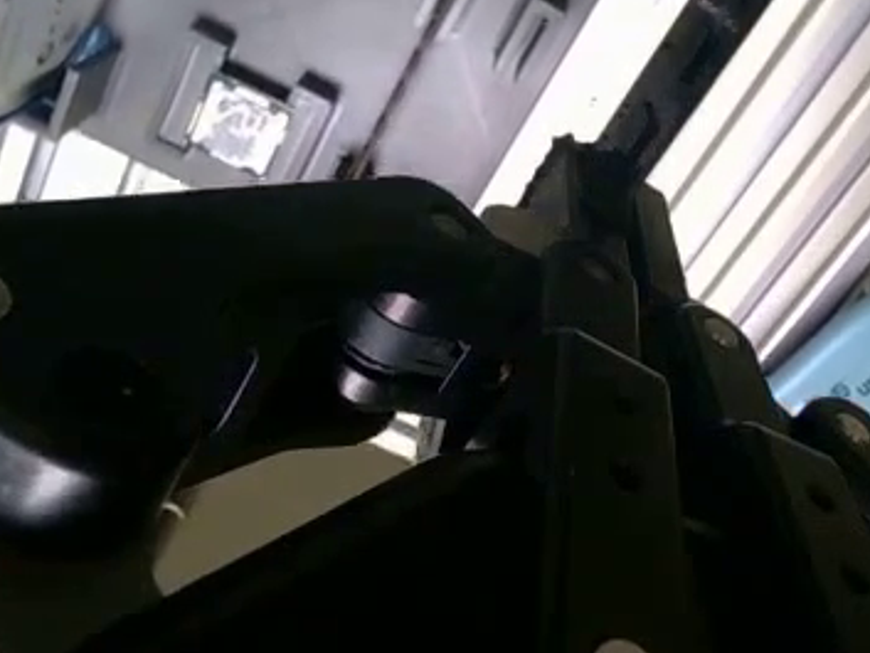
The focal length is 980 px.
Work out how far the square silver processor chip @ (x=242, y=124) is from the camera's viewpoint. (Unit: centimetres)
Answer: 40.8
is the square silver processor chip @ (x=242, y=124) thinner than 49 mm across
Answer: Yes.
